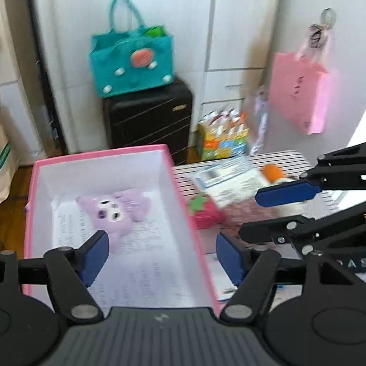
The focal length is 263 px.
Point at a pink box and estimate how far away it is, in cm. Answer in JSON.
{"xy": [32, 212], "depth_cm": 30.7}
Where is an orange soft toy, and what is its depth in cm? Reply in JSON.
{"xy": [272, 171], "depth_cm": 46.7}
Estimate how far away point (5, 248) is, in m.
1.013
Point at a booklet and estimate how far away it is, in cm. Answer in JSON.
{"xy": [228, 177], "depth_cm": 46.5}
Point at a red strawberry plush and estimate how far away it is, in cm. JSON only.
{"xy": [203, 210], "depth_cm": 39.5}
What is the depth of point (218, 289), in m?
0.332
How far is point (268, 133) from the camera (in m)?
1.263
